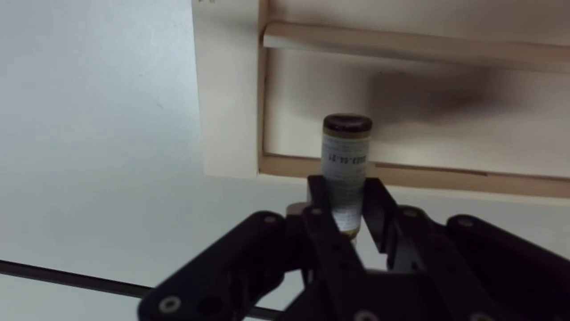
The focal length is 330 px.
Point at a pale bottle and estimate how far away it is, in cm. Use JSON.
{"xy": [346, 154], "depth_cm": 15.7}
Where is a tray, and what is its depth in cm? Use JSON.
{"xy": [229, 111], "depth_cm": 19.7}
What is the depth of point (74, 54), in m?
0.207
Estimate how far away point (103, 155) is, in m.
0.245
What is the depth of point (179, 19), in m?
0.193
